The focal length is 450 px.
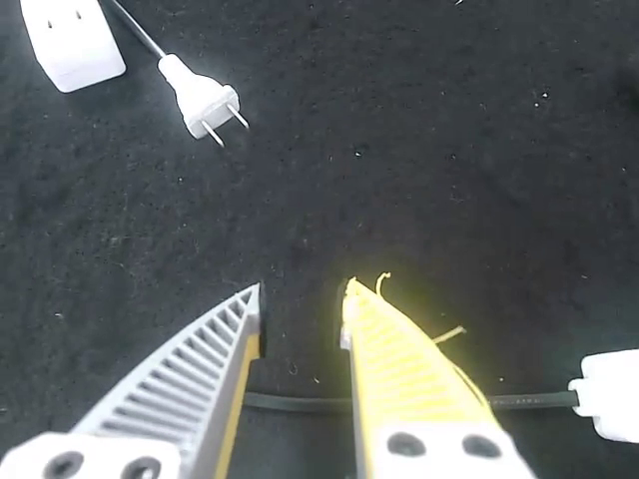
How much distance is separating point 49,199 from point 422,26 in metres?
0.190

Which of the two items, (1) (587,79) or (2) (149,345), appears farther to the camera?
(1) (587,79)

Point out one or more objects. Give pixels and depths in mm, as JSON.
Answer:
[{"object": "white socket", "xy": [73, 44], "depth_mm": 191}, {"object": "loose plug", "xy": [206, 100], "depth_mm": 191}]

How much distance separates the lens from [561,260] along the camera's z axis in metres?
0.181

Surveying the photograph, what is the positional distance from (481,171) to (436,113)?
0.034m

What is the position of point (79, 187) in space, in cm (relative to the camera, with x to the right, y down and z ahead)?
(-9.5, -1.9, 19.0)

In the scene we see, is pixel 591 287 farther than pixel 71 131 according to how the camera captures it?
No

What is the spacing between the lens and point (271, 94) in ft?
0.689

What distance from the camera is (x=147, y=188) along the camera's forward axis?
19.0cm

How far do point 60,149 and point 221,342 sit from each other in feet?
0.463

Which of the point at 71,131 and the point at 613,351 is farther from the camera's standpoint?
the point at 71,131

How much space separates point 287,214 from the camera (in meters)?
0.187

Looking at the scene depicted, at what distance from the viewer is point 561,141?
0.202m

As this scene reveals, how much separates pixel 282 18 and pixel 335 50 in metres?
0.033

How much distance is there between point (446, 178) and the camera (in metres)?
0.194

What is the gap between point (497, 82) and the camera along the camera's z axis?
0.214m

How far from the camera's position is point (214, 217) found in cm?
18.6

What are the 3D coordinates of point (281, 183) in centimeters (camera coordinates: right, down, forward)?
(-1.1, -2.1, 19.2)
